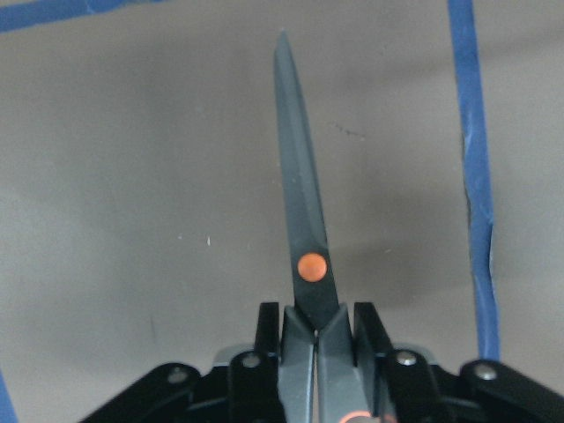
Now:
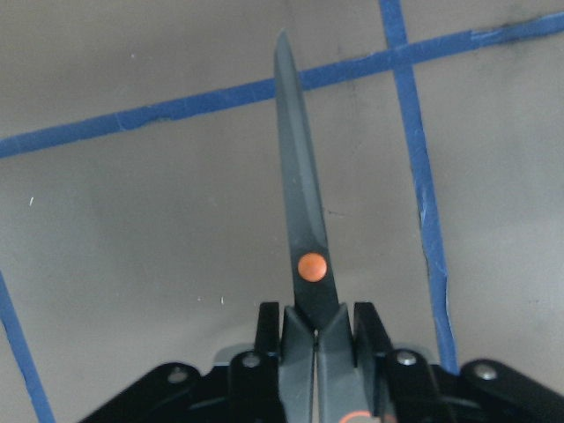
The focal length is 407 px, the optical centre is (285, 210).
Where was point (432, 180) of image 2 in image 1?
[482, 95]
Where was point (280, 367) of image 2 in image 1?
moved
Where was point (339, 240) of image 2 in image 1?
[358, 169]
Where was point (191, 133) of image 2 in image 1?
[177, 20]
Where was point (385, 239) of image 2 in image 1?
[417, 171]
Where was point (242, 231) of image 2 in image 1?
[236, 152]
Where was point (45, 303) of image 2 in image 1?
out of view
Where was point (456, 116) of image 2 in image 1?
[518, 12]
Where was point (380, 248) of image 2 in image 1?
[409, 182]
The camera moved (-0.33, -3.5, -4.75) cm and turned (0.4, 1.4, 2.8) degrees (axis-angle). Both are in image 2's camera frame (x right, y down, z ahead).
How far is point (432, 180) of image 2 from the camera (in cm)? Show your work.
Match in image 1: (482, 95)
Lens distortion: small
Without the rotation = (482, 95) rotated by (-0.4, -1.4, -2.8) degrees = (464, 90)
Parallax in y = 90 - 180 = -90 px
Pixels from centre = 90 - 210 = -120 px
Depth = (focal length × move down - pixels from centre × move ahead) / parallax = (407 × (-3.5) - (-120) × (-4.75)) / (-90) = (-1424.5 - 570) / (-90) = -1994.5 / (-90) = 22.2 cm
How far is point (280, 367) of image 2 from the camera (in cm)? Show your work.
Match in image 1: it moved, so can't triangulate
Depth by eye ≈ 14.0 cm
